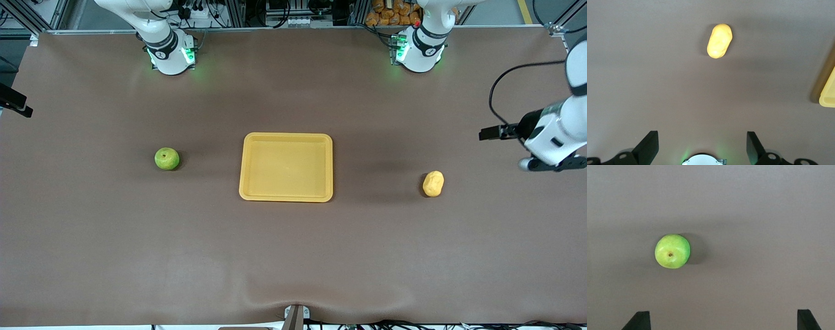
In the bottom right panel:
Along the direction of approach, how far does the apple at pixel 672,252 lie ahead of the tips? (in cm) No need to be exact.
40 centimetres

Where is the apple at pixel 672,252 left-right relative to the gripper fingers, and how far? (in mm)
141 millimetres left

